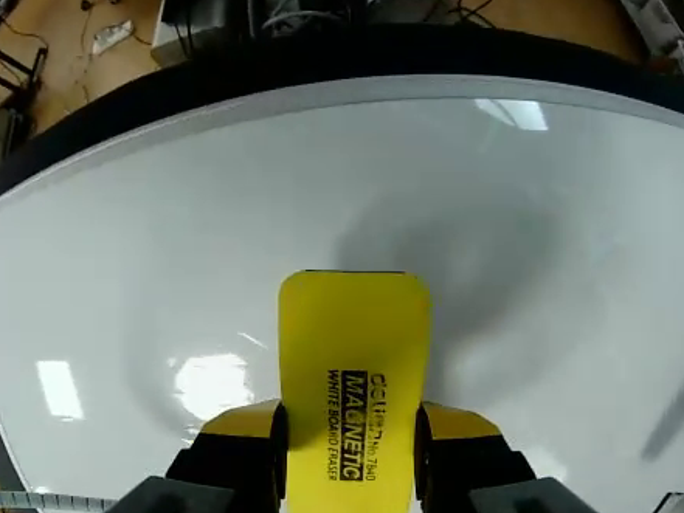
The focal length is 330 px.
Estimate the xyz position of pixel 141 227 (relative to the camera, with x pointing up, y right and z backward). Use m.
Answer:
(0.018, -0.116, -0.164)

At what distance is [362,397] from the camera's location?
0.093 m

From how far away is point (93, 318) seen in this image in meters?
0.163

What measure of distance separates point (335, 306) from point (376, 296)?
0.012 metres

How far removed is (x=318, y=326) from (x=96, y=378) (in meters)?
0.181

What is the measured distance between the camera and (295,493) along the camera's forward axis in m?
0.093

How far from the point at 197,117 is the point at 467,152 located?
15.4cm

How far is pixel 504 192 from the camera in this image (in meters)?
0.160

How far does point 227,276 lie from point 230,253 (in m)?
0.012

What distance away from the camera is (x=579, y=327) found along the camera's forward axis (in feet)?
0.514

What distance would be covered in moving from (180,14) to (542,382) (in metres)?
0.982

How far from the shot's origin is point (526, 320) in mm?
158

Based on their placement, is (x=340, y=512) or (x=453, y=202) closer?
(x=340, y=512)

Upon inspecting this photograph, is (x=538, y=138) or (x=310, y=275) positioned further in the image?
(x=538, y=138)

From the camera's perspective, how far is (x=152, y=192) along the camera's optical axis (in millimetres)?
165

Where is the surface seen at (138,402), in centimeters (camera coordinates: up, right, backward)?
(-9.0, -12.8, -16.1)

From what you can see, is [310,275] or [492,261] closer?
[310,275]

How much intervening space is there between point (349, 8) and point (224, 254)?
0.868 m

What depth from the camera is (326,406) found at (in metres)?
0.093

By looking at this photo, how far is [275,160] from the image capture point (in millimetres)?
163

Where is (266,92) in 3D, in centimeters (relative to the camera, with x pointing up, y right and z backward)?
(9.2, -4.3, -16.4)
